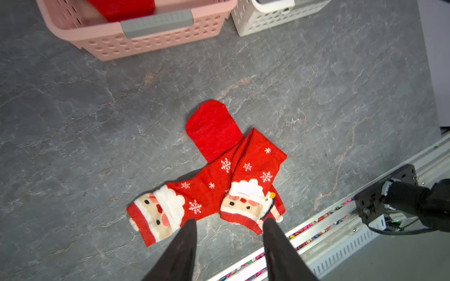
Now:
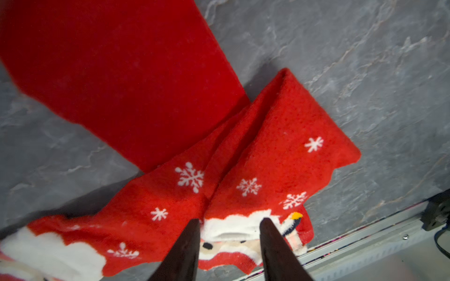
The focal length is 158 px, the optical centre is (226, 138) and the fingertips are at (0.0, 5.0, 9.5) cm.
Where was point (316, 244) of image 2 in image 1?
[293, 227]
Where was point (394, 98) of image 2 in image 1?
[297, 138]
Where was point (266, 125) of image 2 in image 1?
[250, 143]
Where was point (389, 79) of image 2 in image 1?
[292, 131]
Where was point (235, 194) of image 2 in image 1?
[243, 170]
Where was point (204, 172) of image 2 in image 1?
[231, 162]
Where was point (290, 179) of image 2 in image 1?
[262, 165]
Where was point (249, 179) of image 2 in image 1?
[247, 163]
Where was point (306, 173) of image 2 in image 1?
[268, 162]
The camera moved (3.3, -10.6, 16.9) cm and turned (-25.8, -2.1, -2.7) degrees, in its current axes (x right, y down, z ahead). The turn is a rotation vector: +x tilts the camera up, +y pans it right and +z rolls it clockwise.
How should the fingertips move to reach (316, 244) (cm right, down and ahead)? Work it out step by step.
Match in image 1: (293, 227)
Lens distortion: small
With the camera's turn undone = (293, 227) rotated by (25.8, 2.1, 2.7) degrees = (288, 151)
Parallax in y = 151 − 244 = -93 px
Pixels from centre = 151 − 138 = 13 px
Depth = (focal length × move down − pixels from centre × move ahead) ÷ parallax = (158 × (-10.6) − 13 × 16.9) ÷ (-93) = (-1674.8 − 219.7) ÷ (-93) = -1894.5 ÷ (-93) = 20.4 cm
Right of the camera ≈ 11.6 cm
Down from the camera ≈ 12.9 cm
Offset = (right, down, depth) − fingertips = (11.6, 12.9, 20.4) − (0.0, 5.0, 9.5) = (11.6, 7.9, 10.9) cm
Between the fingers? no
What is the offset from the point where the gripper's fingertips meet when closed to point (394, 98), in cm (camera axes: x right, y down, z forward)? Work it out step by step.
Match in image 1: (297, 138)
Lens distortion: small
With the camera's turn undone = (297, 138) rotated by (25.8, 2.1, 2.7) degrees = (314, 65)
Parallax in x = 314 − 394 = -80 px
Pixels from centre = 314 − 226 = 88 px
Depth = (focal length × move right − pixels from centre × move ahead) ÷ parallax = (158 × 3.3 − 88 × 16.9) ÷ (-80) = (521.4 − 1487.2) ÷ (-80) = -965.8 ÷ (-80) = 12.1 cm
Right of the camera ≈ 12.9 cm
Down from the camera ≈ -2.9 cm
Offset = (right, down, depth) − fingertips = (12.9, -2.9, 12.1) − (0.0, 5.0, 9.5) = (12.9, -7.9, 2.6) cm
Between the fingers? no
